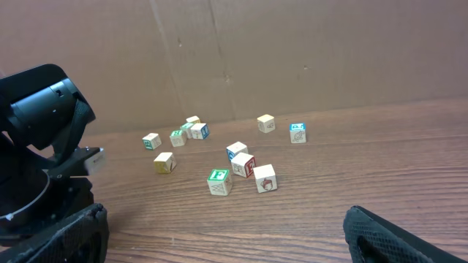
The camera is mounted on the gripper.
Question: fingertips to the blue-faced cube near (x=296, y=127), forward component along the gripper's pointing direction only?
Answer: 36.7 centimetres

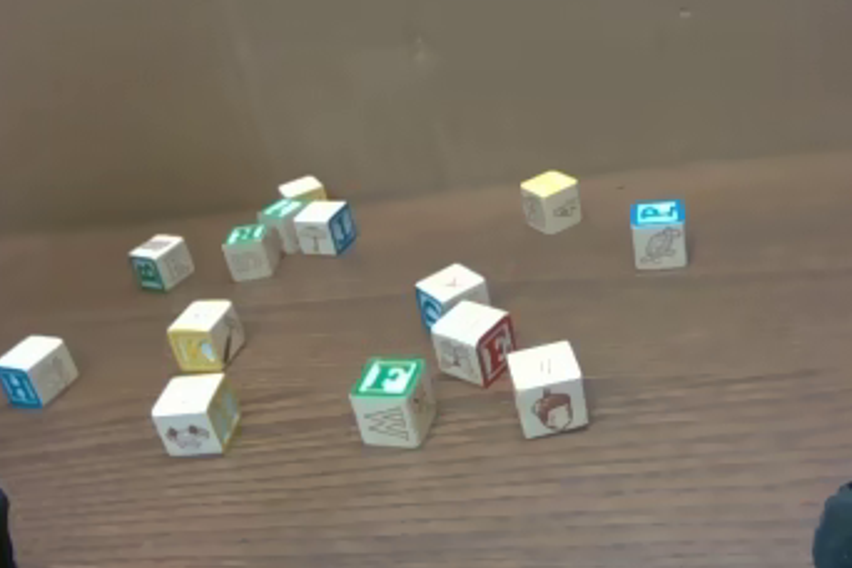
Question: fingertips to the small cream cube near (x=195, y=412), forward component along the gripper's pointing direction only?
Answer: 25.2 centimetres

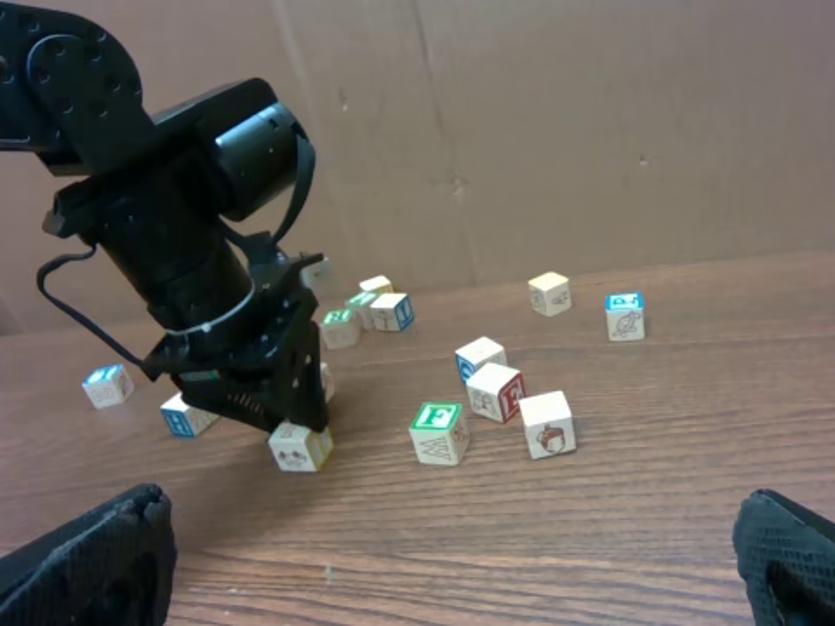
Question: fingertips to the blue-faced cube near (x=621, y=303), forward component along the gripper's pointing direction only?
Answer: 36.7 centimetres

